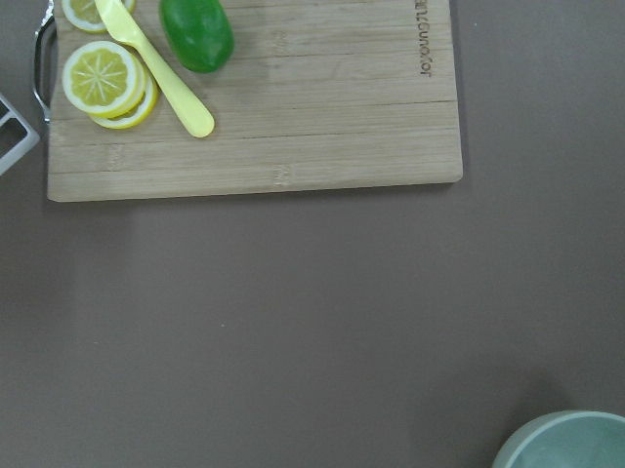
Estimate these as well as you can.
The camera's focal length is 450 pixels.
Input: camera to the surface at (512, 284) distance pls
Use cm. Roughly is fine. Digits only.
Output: 37
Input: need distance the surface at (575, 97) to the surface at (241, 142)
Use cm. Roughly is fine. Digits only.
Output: 29
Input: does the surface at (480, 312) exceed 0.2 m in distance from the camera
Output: Yes
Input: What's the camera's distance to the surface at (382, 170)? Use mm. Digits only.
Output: 363
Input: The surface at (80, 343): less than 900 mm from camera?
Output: Yes
